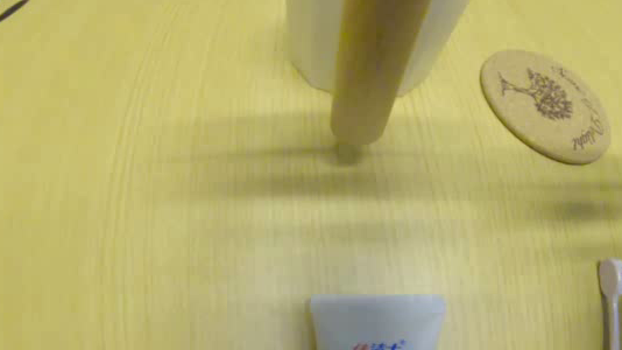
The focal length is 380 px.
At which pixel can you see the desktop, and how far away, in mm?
[78,254], 154 mm

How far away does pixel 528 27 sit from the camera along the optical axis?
0.23 m

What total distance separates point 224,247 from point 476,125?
0.477 feet

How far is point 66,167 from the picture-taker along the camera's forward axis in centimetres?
17.7

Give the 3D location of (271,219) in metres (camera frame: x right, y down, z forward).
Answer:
(-0.017, 0.022, 0.161)

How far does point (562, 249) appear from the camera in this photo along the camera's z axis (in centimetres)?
15.5

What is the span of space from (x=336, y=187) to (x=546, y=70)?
177 millimetres

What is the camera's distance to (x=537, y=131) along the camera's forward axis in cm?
18.5

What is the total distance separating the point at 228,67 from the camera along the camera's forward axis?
203 mm

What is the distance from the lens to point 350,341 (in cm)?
11.4

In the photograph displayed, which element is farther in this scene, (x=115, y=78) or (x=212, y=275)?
(x=115, y=78)

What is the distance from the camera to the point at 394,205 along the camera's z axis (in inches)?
6.46

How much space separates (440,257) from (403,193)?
37 millimetres

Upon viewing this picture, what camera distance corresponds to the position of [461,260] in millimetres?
152

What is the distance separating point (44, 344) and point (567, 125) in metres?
0.32

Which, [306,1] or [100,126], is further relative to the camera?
[100,126]

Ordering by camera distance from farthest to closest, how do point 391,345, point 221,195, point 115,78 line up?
point 115,78 > point 221,195 > point 391,345

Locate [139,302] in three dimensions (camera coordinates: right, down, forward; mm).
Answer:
(-78, 58, 144)
